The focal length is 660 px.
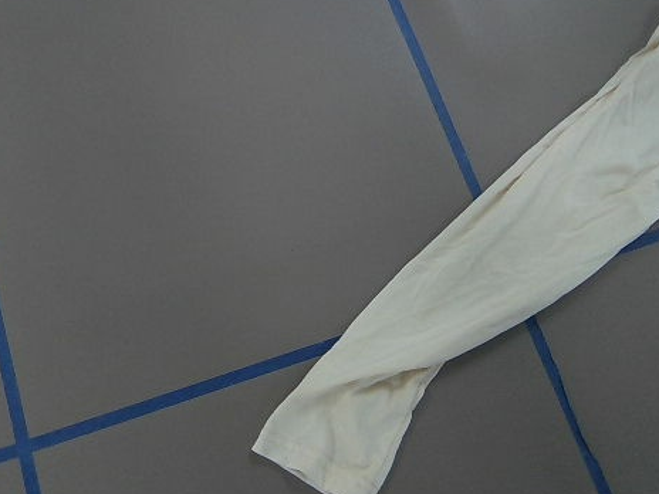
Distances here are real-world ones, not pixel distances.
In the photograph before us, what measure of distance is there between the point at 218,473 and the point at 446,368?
19.2cm

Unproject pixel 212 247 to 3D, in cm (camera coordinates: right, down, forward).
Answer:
(-9.5, 0.1, 53.0)

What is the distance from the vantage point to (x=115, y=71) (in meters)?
0.56

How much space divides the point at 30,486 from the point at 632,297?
1.606 feet

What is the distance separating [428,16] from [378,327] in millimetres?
289

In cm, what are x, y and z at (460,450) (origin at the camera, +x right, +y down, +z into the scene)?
(9.8, 15.4, 51.4)

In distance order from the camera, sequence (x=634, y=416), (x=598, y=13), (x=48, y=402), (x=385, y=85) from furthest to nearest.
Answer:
(x=598, y=13) > (x=385, y=85) > (x=634, y=416) > (x=48, y=402)

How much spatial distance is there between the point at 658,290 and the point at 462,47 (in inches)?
10.38

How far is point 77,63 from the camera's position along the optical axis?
556 millimetres

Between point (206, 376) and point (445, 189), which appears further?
point (445, 189)

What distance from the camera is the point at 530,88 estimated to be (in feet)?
1.96

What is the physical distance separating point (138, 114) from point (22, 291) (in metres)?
0.17

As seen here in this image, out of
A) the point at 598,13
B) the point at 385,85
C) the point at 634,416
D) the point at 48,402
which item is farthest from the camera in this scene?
the point at 598,13

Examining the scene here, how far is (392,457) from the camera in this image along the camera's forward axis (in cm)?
50.0

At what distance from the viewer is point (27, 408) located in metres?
0.48

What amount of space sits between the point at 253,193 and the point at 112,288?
0.14 metres

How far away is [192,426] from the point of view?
0.50 m

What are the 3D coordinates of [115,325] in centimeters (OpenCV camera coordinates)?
(-16.6, 6.2, 50.7)

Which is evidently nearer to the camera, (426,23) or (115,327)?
(115,327)

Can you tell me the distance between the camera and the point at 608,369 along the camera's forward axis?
1.776 feet

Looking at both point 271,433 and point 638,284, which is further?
point 638,284

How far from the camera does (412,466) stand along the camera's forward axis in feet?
1.67

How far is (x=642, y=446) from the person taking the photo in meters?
0.53
